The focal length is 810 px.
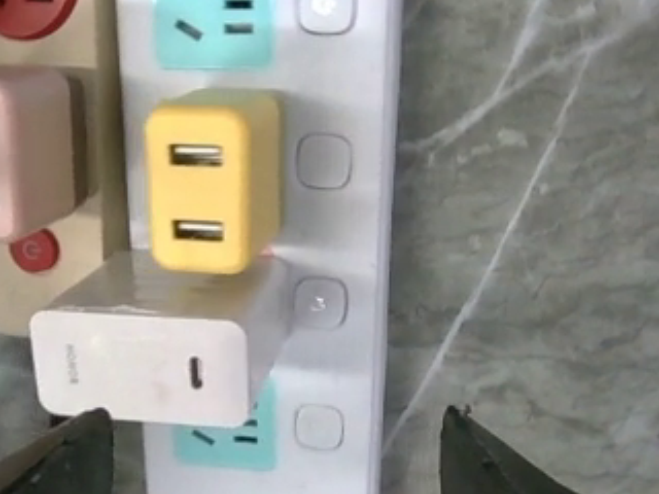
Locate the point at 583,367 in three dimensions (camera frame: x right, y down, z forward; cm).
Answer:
(8.4, 4.0, 26.7)

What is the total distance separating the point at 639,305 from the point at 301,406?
4.42 inches

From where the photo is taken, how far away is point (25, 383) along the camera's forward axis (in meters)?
0.30

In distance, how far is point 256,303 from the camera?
0.20 meters

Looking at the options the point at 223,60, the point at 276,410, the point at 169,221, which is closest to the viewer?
the point at 169,221

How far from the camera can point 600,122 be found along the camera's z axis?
9.80 inches

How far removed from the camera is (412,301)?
0.885ft

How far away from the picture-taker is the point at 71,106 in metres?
0.23

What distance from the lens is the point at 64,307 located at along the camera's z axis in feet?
0.64

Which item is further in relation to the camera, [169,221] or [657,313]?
[657,313]

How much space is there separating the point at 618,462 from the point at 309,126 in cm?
15.6

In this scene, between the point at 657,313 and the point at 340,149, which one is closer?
the point at 340,149

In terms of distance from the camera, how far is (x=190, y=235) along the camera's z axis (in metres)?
0.20

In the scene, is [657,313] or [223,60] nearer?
[223,60]

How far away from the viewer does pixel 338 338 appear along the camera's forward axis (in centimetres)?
24.4

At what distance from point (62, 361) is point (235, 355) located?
0.145 ft

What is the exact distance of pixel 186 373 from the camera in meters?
0.19

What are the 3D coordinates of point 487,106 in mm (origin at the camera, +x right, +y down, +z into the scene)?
(47, -42, 252)

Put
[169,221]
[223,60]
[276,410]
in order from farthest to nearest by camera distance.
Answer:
1. [276,410]
2. [223,60]
3. [169,221]

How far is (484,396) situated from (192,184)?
13.6 centimetres

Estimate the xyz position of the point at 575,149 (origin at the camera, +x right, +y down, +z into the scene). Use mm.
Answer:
(74, -29, 251)

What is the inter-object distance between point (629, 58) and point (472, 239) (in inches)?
2.72

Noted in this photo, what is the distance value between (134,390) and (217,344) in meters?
0.03
